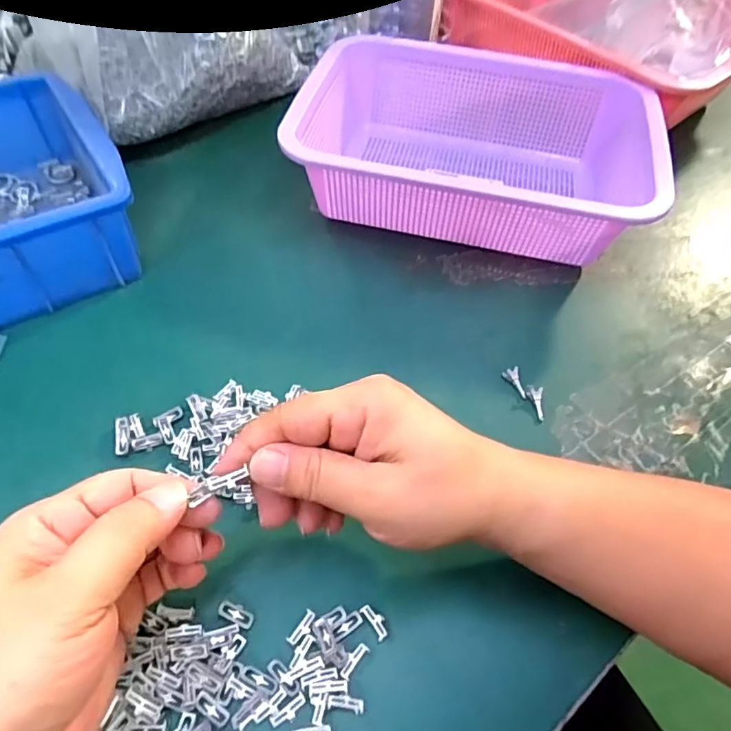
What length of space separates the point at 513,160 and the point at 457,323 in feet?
0.660

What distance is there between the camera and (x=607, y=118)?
0.439 metres

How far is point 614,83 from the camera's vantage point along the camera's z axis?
426mm

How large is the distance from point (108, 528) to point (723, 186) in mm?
548

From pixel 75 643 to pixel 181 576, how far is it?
2.68 inches

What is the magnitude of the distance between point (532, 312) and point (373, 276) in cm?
11.5

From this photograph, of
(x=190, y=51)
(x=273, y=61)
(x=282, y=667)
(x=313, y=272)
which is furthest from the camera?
(x=273, y=61)

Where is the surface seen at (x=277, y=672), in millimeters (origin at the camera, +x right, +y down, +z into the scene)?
(-39, 136, 238)

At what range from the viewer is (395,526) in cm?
20.2

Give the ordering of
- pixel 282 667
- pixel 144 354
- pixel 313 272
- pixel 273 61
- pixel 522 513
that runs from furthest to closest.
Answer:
pixel 273 61 > pixel 313 272 > pixel 144 354 > pixel 282 667 > pixel 522 513

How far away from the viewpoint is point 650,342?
1.202ft

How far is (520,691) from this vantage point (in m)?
0.243

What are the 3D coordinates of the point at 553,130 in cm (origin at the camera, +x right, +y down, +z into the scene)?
(16.4, -20.4, 46.8)

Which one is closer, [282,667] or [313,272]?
[282,667]

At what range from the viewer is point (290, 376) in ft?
1.094

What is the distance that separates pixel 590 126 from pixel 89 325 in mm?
421

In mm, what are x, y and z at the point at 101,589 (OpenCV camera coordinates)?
(-84, 71, 172)

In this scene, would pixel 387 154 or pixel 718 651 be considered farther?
pixel 387 154

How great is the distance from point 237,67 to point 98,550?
16.60 inches

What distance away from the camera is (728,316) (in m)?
0.378

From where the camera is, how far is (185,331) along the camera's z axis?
0.353 meters

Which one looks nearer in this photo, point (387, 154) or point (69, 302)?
point (69, 302)

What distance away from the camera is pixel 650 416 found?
0.330 m
